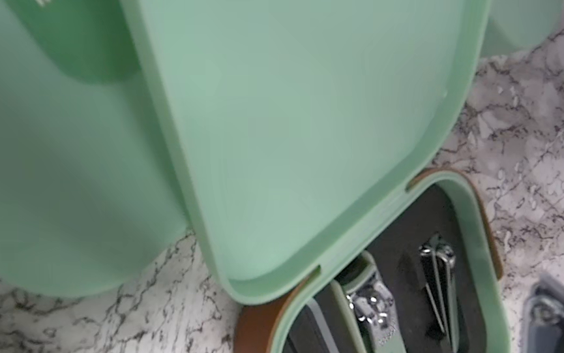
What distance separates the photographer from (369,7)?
104 mm

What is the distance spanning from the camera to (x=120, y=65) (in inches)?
3.33

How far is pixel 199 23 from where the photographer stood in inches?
2.80

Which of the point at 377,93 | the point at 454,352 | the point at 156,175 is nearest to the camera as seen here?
the point at 156,175

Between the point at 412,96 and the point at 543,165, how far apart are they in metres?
0.140

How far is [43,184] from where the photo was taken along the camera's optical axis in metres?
0.076

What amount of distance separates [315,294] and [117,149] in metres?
0.076

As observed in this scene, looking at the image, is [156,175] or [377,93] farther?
[377,93]

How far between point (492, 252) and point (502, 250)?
4.3 cm

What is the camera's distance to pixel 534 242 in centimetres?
23.9

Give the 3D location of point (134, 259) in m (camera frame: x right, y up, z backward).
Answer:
(-0.031, -0.016, -0.088)

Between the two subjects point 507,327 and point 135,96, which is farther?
point 507,327

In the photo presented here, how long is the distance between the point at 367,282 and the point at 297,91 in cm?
7.5

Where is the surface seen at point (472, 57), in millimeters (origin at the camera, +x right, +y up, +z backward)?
(52, 31, -138)

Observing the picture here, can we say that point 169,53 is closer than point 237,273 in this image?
Yes

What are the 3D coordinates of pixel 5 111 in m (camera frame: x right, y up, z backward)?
(-0.049, 0.011, -0.073)

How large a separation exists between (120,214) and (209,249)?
0.067 ft

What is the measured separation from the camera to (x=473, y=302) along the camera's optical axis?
0.187 metres

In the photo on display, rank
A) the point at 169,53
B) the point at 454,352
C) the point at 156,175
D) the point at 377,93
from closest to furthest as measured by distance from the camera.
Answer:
the point at 169,53 < the point at 156,175 < the point at 377,93 < the point at 454,352

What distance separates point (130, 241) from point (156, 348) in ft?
0.154

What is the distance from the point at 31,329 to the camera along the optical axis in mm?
98

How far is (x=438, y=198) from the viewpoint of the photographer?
0.169 meters

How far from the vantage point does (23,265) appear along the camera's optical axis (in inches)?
2.94
